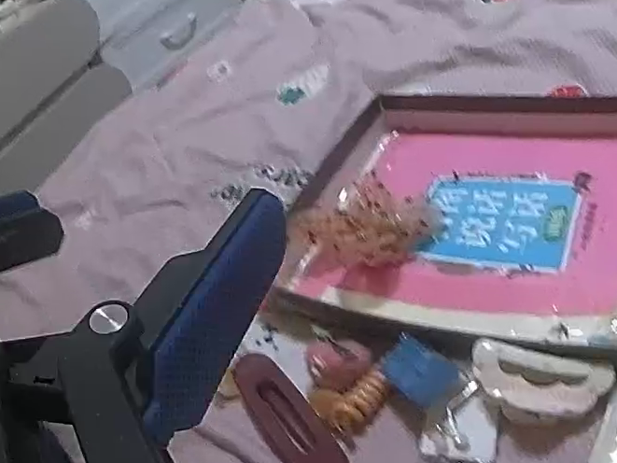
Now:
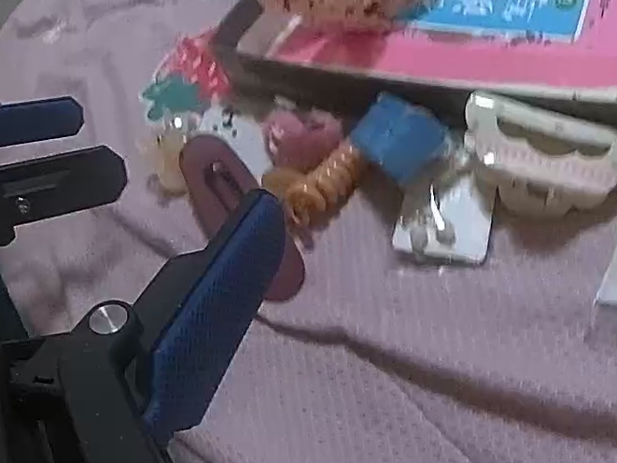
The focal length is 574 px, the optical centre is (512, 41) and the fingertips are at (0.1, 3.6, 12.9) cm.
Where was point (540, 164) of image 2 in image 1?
[533, 393]
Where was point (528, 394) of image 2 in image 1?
out of view
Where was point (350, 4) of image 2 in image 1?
[369, 246]
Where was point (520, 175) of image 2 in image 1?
[517, 403]
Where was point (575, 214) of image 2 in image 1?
[562, 424]
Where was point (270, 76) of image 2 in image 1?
[304, 306]
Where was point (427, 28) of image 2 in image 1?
[435, 259]
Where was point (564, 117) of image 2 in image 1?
[551, 356]
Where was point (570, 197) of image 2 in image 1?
[557, 416]
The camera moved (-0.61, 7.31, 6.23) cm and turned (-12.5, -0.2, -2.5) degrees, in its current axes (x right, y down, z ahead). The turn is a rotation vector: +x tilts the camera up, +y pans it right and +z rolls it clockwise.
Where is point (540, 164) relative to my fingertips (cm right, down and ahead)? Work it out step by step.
In image 1: (533, 393)
Lens distortion: too large to triangulate
Depth by eye: about 22.6 cm
Right of the camera = (x - centre x) * depth / focal length = (540 - 512) * 22.6 / 574 = 1.1 cm
Down from the camera = (y - centre y) * depth / focal length = (164 - 41) * 22.6 / 574 = 4.8 cm
Offset = (right, down, depth) - fingertips = (1.1, 4.8, 22.6) - (0.1, 3.6, 12.9) = (1.0, 1.2, 9.7) cm
Would closing now pinch that exact spot? no
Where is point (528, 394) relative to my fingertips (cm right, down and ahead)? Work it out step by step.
In image 1: out of view, so can't triangulate
Depth by eye: about 17.2 cm
Right of the camera: about 0.6 cm
Down from the camera: about 12.2 cm
Offset = (right, down, depth) - fingertips = (0.6, 12.2, 17.2) - (0.1, 3.6, 12.9) = (0.5, 8.6, 4.3) cm
Would closing now pinch that exact spot? no
